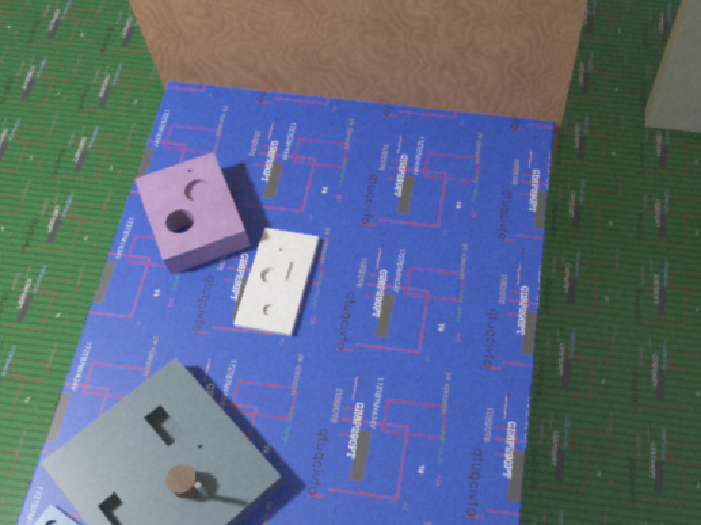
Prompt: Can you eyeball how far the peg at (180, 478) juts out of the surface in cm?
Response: 2.3 cm

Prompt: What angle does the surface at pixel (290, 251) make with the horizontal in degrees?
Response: 0°

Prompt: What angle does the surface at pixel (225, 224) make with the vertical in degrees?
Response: 90°

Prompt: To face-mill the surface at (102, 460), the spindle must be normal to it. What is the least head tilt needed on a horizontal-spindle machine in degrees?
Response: 90°

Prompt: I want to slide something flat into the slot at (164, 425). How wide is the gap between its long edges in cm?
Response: 2.4 cm

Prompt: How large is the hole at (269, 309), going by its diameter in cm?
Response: 1.7 cm

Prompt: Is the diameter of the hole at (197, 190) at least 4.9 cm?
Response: no

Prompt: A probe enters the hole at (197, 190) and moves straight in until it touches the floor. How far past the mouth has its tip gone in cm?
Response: 0.7 cm

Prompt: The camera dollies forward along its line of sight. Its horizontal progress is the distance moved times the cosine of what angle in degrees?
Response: 60°

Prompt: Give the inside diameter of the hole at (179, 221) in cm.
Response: 3.7 cm

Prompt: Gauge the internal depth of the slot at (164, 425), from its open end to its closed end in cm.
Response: 1.9 cm

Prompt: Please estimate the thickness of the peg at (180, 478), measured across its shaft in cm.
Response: 3.3 cm

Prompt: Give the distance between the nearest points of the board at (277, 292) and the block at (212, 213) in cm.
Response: 1.4 cm

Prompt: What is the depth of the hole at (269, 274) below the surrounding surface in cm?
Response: 0.7 cm

